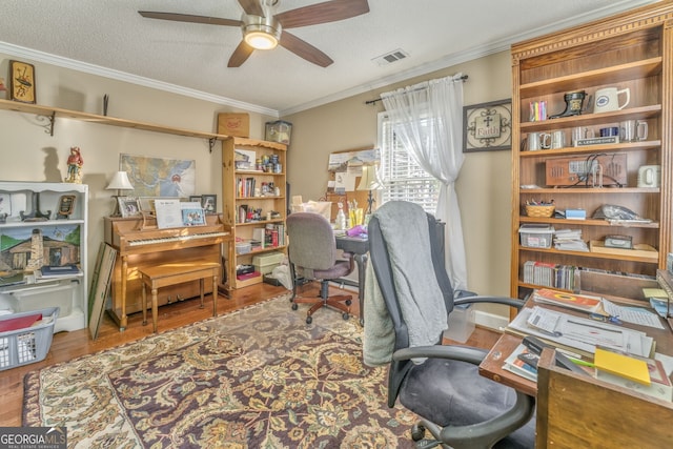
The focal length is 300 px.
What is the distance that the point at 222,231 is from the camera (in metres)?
3.42

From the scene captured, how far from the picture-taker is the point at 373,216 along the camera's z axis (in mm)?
1209

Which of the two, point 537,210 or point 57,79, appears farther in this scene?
point 57,79

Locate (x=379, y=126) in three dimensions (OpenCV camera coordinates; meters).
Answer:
(0.48, -1.10, 3.34)

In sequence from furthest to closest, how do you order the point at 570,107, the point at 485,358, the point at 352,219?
1. the point at 352,219
2. the point at 570,107
3. the point at 485,358

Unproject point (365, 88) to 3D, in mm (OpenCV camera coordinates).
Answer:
(335, -1569, 3428)

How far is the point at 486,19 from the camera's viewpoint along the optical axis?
2.17 m

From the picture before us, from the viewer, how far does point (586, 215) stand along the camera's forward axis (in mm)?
2207

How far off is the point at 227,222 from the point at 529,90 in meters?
3.40

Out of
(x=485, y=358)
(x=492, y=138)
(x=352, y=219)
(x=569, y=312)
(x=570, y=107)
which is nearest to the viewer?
(x=485, y=358)

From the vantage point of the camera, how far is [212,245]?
11.7 ft

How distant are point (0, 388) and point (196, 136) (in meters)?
2.81

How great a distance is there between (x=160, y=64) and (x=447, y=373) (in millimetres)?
3486

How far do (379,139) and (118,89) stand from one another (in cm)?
281

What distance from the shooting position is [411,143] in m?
2.98

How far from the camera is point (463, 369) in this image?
1.20m

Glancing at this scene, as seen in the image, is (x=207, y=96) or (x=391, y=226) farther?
(x=207, y=96)

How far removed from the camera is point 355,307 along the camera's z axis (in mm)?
3197

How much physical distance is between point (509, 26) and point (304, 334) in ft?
9.65

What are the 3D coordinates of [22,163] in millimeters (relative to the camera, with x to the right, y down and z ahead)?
(-2787, -542, 2631)

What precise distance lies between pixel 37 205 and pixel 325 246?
2581 millimetres

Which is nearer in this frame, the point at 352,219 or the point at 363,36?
the point at 363,36

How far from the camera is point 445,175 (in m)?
2.79
